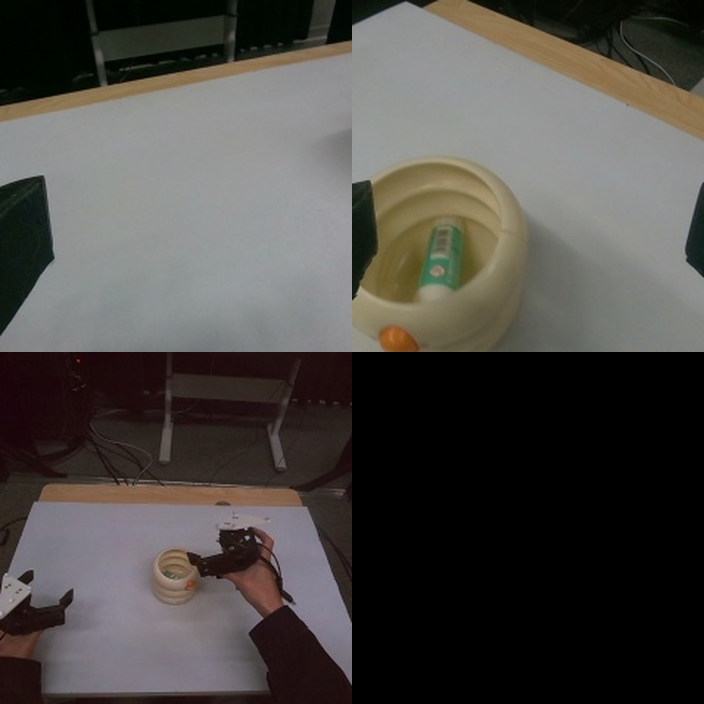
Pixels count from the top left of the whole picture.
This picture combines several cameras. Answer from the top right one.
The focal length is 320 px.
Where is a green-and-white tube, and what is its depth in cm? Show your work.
Location: (440, 258)
Edges: (426, 259), (461, 264)
Size in the image = √((461 − 426)² + (264 − 259)²) = 35 px
Real size ≈ 2.3 cm
Distance from the camera = focal length × real size ÷ size in the image = 320 × 2.3 ÷ 35 = 21.0 cm
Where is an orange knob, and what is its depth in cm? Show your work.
Location: (395, 337)
Edges: (379, 338), (412, 338)
Size in the image = 412 − 379 = 33 px
Real size ≈ 1.4 cm
Distance from the camera = focal length × real size ÷ size in the image = 320 × 1.4 ÷ 33 = 13.6 cm
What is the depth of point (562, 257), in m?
0.25
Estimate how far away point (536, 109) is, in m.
0.35
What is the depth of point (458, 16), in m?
0.52
